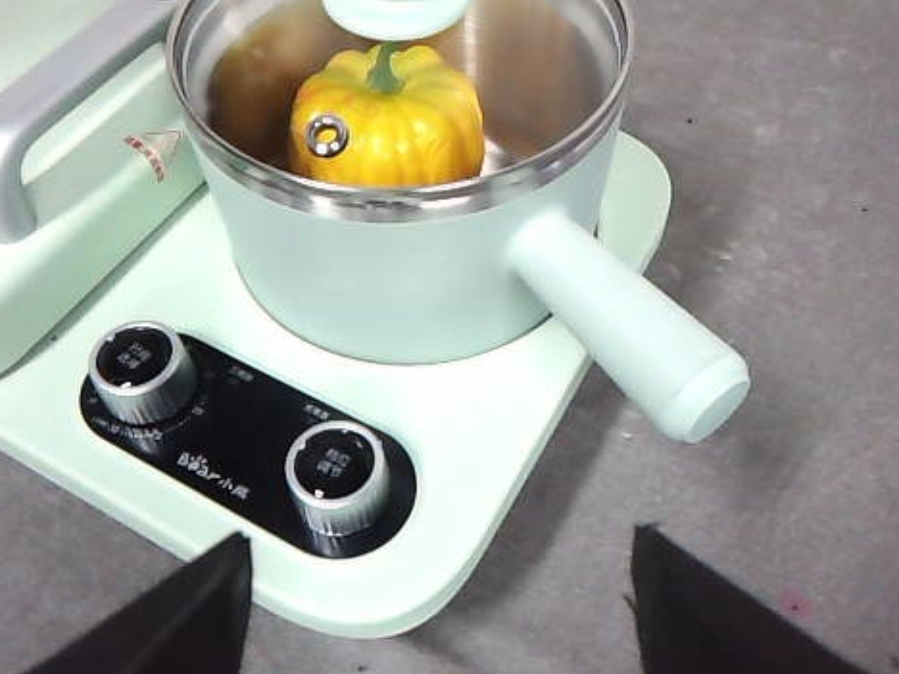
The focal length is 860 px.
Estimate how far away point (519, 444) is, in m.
0.306
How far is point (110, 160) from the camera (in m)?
0.346
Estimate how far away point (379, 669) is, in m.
0.317
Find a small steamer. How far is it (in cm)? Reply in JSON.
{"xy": [421, 267], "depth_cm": 27.9}
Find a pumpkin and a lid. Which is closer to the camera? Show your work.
Pumpkin: at (385, 120), depth ≈ 33.2 cm
Lid: at (394, 6), depth ≈ 27.2 cm
Depths: 27.2 < 33.2
Closer: lid
